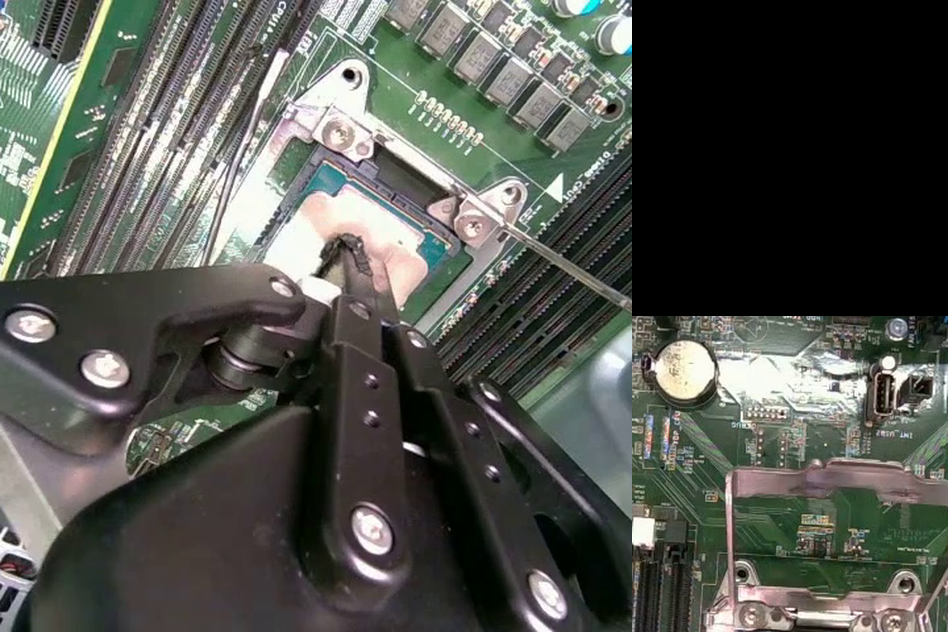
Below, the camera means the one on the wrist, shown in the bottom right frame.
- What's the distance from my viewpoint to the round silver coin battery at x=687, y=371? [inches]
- About 6.5 inches.
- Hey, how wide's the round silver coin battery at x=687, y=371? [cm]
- The round silver coin battery at x=687, y=371: about 2.3 centimetres.
